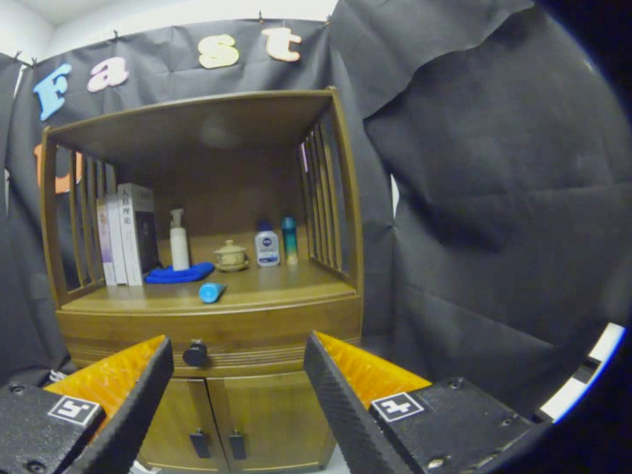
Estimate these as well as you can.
The depth of the books seen at x=125, y=233 is 21 in.
In this image, the depth of point x=214, y=58 is roughly 36 in.
The scene depth at the worktop seen at x=274, y=287 is 21 in.
In the real scene, the small white bottle seen at x=267, y=247 and the books seen at x=125, y=233 are separated by 14 in, point to point.
The range from the camera to the small white bottle seen at x=267, y=247 is 28 in.
